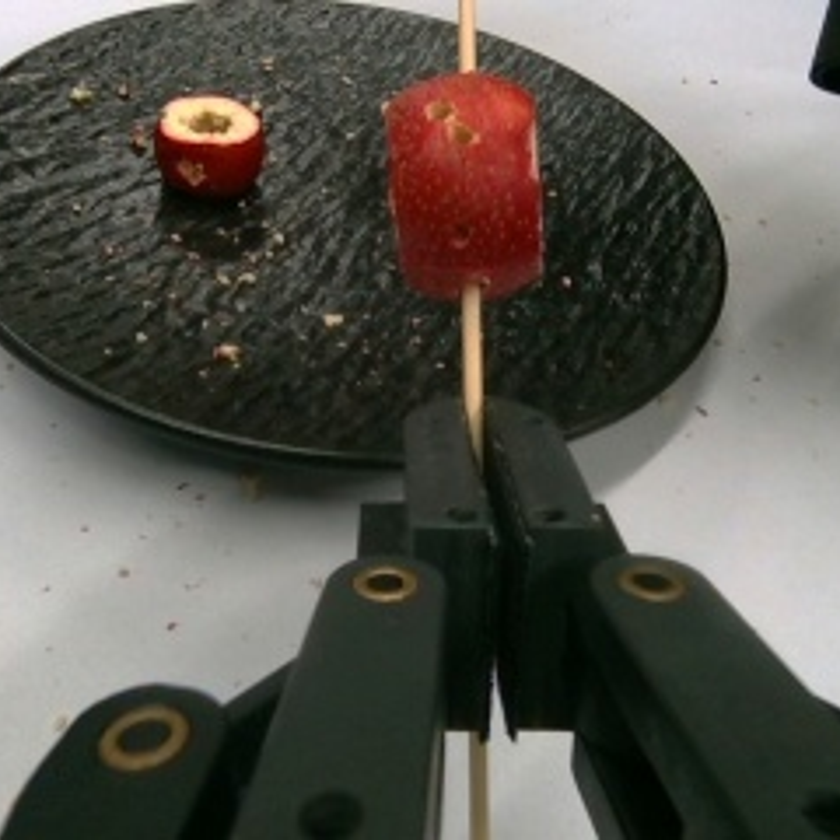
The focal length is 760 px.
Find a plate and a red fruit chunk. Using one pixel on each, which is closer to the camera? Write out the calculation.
Plate: pixel (229, 320), depth ≈ 17.6 cm
Red fruit chunk: pixel (208, 134), depth ≈ 19.8 cm
Compare the depths: 17.6 < 19.8
Closer to the camera: plate
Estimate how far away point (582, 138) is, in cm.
24.6
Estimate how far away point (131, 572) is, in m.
0.146
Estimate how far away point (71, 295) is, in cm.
16.7
